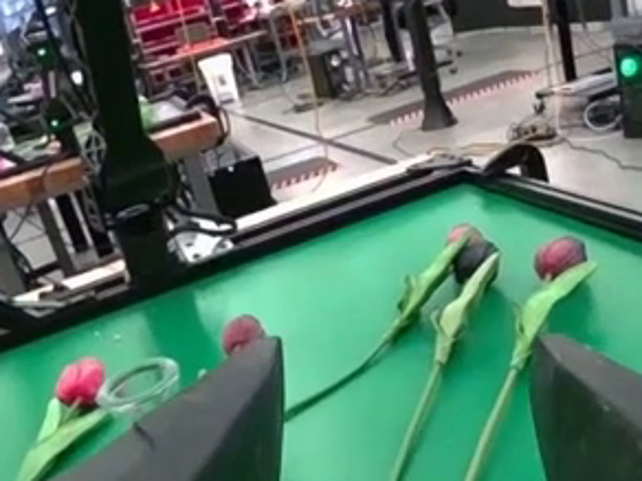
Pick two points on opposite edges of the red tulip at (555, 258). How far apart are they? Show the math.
Real span ≈ 4.0 cm
Endpoints: (535, 268), (584, 244)
Span in pixels = √((584 - 535)² + (268 - 244)²) = 55 px
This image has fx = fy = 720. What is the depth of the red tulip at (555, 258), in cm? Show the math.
Depth = focal length · real span / span in pixels = 720 · 4.0 / 55 = 52.4 cm
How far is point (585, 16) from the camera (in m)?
4.885
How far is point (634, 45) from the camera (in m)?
3.533
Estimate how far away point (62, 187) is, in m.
1.986
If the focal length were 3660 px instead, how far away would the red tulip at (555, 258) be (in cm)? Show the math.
Depth = focal length · real span / span in pixels = 3660 · 4.0 / 55 = 266.2 cm
